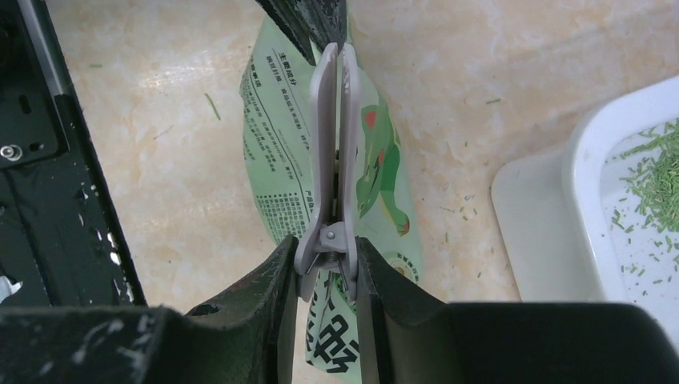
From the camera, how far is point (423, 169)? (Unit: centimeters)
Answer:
32.7 cm
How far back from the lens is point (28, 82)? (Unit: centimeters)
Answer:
28.1 cm
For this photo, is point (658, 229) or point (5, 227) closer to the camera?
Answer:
point (5, 227)
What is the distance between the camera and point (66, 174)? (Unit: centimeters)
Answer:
29.3 cm
